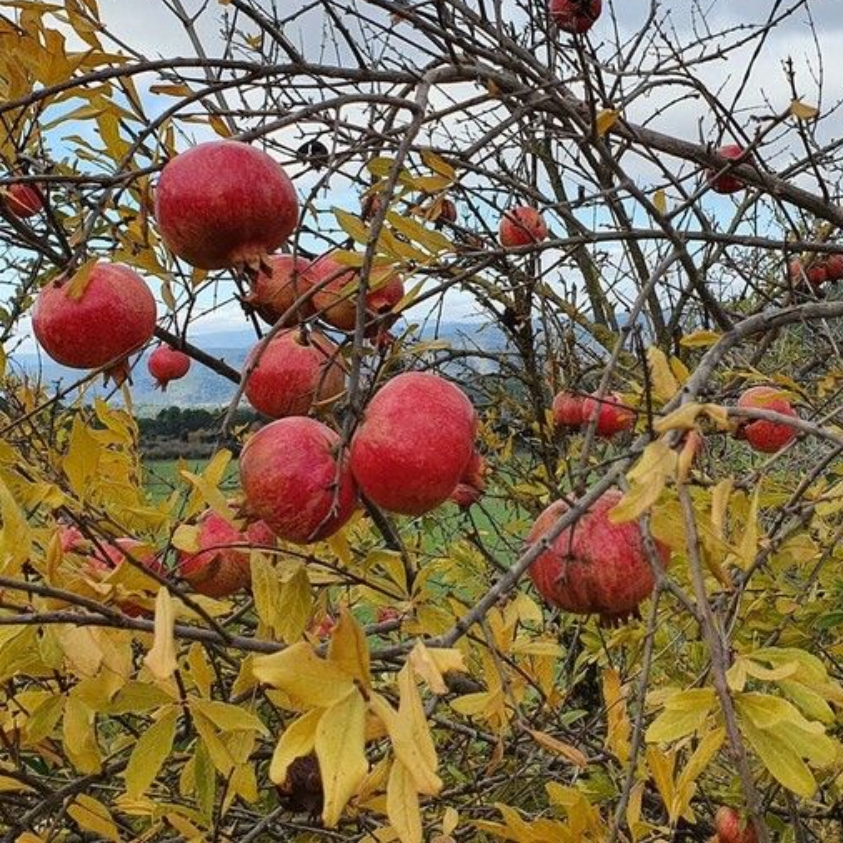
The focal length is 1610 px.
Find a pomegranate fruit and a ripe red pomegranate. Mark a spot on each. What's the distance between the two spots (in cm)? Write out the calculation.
Pomegranate fruit: at (225, 205), depth: about 103.2 cm
Ripe red pomegranate: at (414, 443), depth: about 98.5 cm
Gap in the image plane: about 19.4 cm
Depth gap = 103.2 - 98.5 = 4.7 cm
Straight-line distance = sqrt(gap in the image plane^2 + depth gap^2) = sqrt(19.4^2 + 4.7^2) = 20.0 cm
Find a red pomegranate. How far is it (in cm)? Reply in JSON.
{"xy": [593, 562], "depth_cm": 106.7}
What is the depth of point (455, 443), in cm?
100.9
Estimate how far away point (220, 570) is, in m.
1.15
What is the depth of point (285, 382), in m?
1.07
